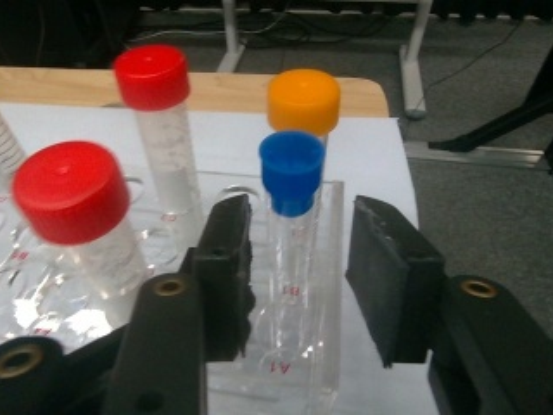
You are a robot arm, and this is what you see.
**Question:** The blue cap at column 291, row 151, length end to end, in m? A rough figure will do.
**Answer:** That's around 0.02 metres.

